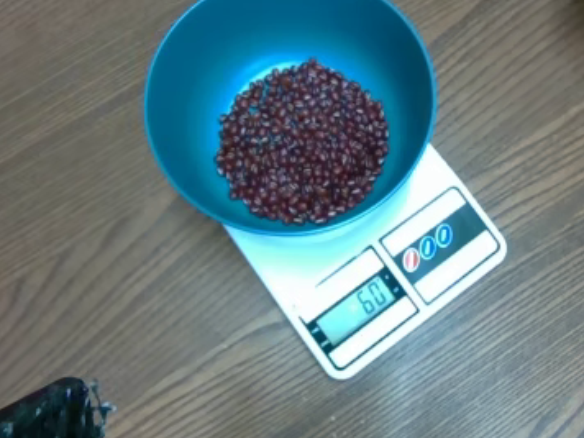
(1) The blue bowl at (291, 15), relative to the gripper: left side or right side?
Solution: Left.
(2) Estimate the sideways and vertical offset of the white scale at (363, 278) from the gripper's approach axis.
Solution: Right 5 millimeters, down 121 millimeters.
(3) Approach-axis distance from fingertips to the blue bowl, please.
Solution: About 303 millimeters.
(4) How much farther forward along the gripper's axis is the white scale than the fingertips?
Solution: About 236 millimeters.
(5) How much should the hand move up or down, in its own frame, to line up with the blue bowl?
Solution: Up 40 millimeters.
